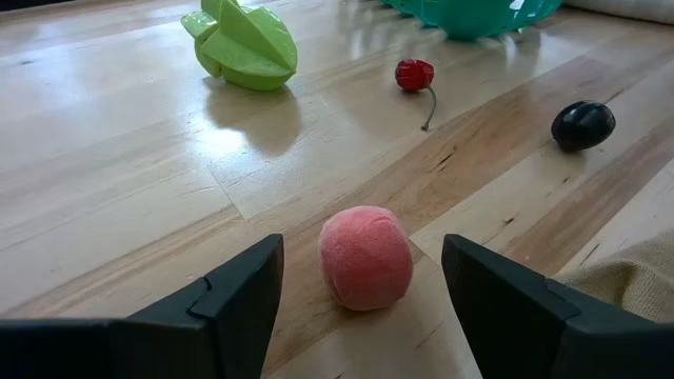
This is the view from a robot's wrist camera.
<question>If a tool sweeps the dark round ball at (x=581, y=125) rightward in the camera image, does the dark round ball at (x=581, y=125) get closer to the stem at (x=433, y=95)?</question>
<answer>No.</answer>
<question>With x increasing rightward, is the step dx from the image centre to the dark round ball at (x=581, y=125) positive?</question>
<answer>Yes.</answer>
